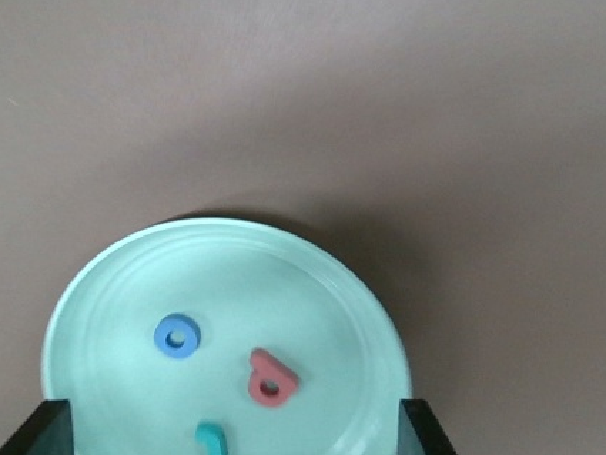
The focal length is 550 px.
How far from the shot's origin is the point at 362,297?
27.9 centimetres

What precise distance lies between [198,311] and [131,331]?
1.60 inches

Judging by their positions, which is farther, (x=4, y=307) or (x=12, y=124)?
(x=4, y=307)

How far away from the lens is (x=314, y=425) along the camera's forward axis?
1.054 ft

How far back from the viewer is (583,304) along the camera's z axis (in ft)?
0.99

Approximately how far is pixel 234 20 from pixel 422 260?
15.6 cm

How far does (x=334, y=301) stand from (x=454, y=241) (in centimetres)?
7.0

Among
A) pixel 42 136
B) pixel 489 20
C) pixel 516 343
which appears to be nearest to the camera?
pixel 489 20

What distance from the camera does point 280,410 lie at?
321 millimetres

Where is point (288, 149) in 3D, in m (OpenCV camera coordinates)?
(-0.008, -0.040, 0.282)

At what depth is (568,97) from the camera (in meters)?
0.27

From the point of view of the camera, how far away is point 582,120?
10.80 inches

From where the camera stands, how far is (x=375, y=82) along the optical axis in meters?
0.27

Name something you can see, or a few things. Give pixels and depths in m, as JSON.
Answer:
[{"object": "green plate", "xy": [311, 290], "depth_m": 0.295}]

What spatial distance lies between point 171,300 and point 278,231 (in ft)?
0.26

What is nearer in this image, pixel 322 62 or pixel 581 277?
pixel 322 62

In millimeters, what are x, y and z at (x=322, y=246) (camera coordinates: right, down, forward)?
(10, 10, 297)

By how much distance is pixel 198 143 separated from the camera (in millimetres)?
282
